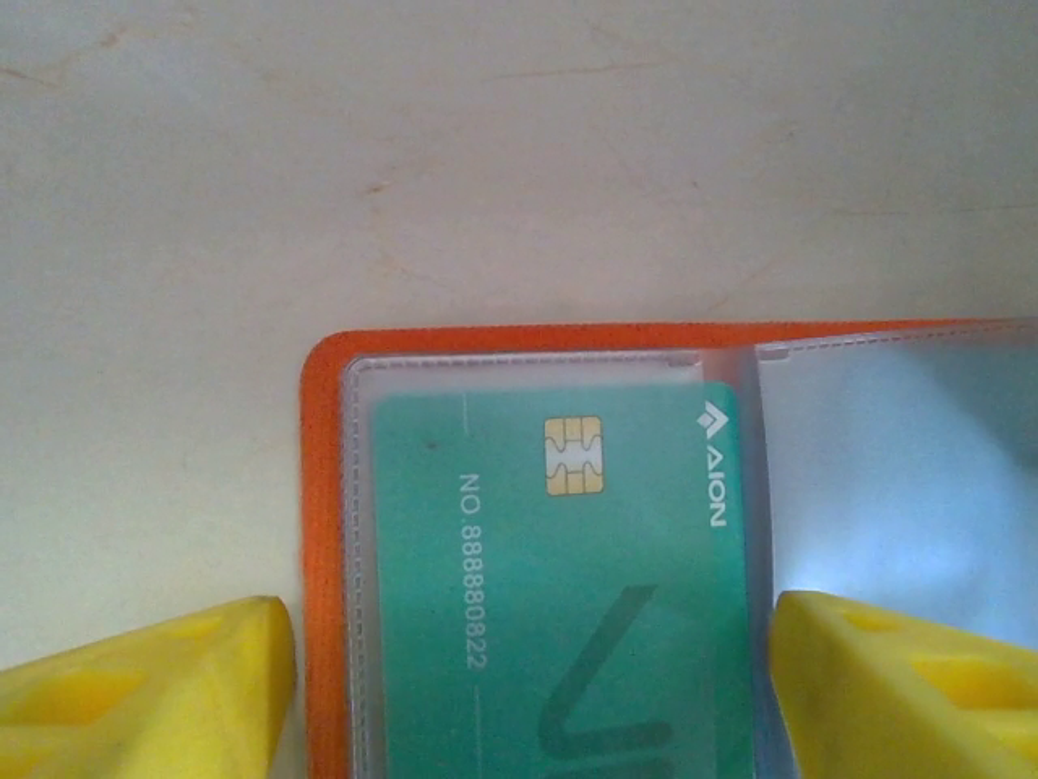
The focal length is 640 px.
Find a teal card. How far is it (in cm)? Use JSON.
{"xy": [560, 526], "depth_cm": 9.1}
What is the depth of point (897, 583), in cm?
10.1
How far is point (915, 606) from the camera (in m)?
0.101
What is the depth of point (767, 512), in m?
0.096
